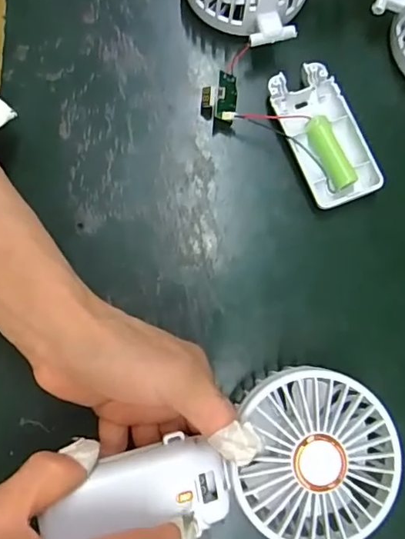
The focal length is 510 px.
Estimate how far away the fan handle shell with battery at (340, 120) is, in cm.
33.3
